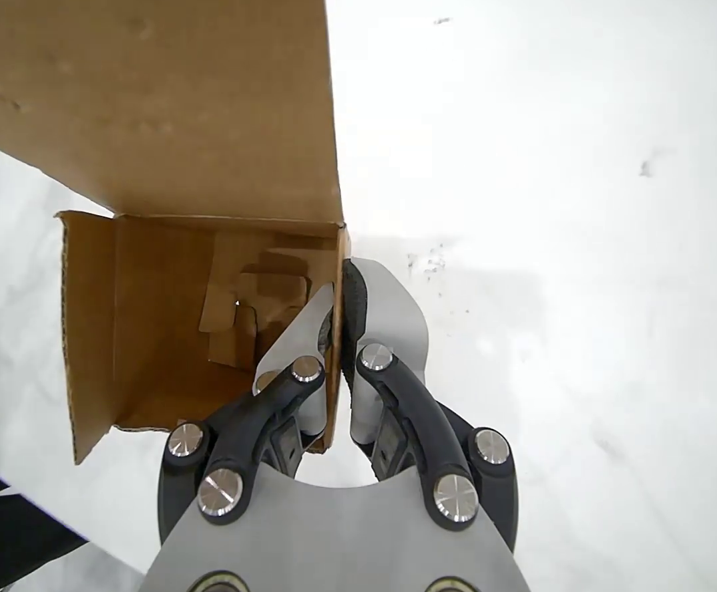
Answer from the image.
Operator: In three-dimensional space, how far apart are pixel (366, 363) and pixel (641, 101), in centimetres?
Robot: Roughly 23 centimetres.
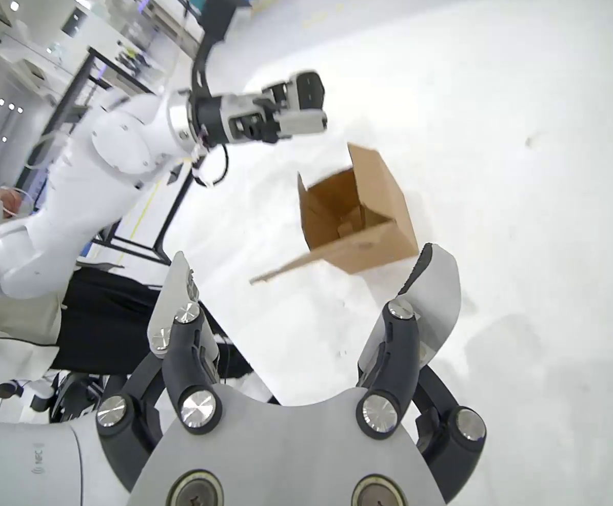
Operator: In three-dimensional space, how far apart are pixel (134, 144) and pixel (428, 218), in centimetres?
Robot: Roughly 34 centimetres.
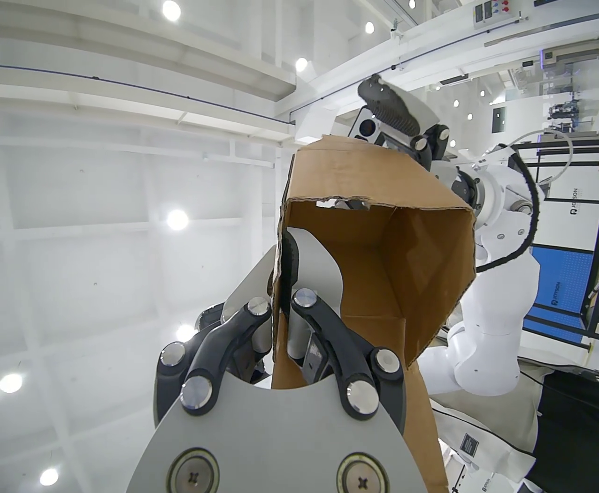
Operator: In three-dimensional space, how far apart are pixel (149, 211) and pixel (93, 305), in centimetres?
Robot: Roughly 194 centimetres.
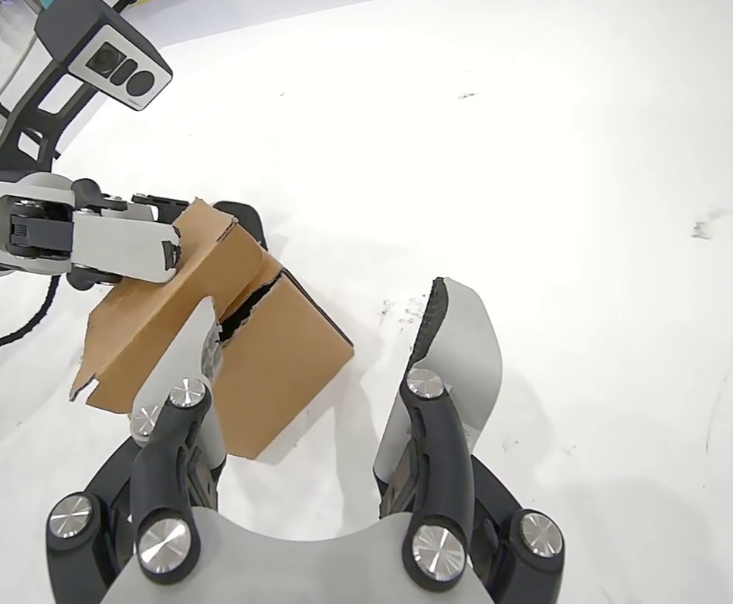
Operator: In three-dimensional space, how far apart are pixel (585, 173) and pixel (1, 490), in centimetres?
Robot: Roughly 45 centimetres.
